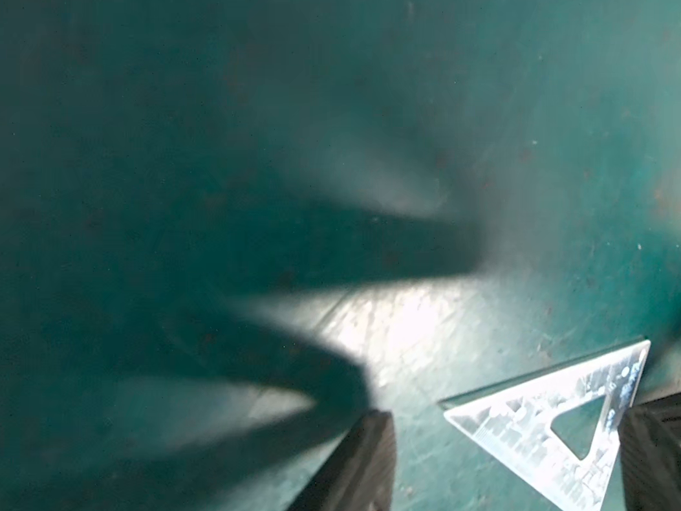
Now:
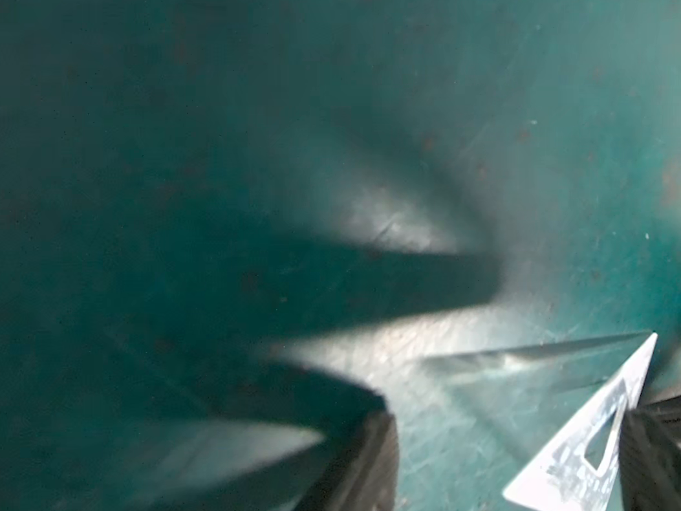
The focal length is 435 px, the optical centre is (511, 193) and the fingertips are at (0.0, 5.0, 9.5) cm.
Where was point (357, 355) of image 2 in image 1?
[372, 352]
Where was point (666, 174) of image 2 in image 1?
[658, 189]
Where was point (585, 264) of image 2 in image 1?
[581, 272]
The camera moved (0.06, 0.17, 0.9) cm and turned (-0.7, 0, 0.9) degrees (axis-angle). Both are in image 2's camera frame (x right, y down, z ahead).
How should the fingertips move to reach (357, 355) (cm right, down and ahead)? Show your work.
Same point in image 1: (372, 352)
Lens distortion: small
Corrected for the turn = (372, 352) rotated by (0.7, 0, -0.9) degrees = (375, 348)
Disparity in x = 375 − 357 = 18 px
Pixels from centre = 375 − 511 = -136 px
Depth = (focal length × move right − pixels from centre × move ahead) / disparity = (435 × 0.06 − (-136) × 0.9) / 18 = (26.1 − (-122.4)) / 18 = 148.5 / 18 = 8.2 cm
Right of the camera ≈ -2.9 cm
Down from the camera ≈ 2.9 cm
Offset = (right, down, depth) − fingertips = (-2.9, 2.9, 8.2) − (0.0, 5.0, 9.5) = (-2.9, -2.1, -1.3) cm
Is that point where the fingertips would close? no
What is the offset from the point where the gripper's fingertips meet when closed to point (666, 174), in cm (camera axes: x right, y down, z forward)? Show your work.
Same point in image 1: (658, 189)
Lens distortion: small
Corrected for the turn = (658, 189) rotated by (0.7, 0, -0.9) degrees = (658, 181)
Disparity in x = 658 − 666 = -8 px, too small to triangulate
Depth ≈ 12.8 cm
Right of the camera = (x − centre x) × depth / focal length = (666 − 511) × 12.8 / 435 = 4.6 cm
Down from the camera = (y − centre y) × depth / focal length = (174 − 193) × 12.8 / 435 = -0.6 cm
Offset = (right, down, depth) − fingertips = (4.6, -0.6, 12.8) − (0.0, 5.0, 9.5) = (4.6, -5.6, 3.3) cm
Is that point where the fingertips would close? no
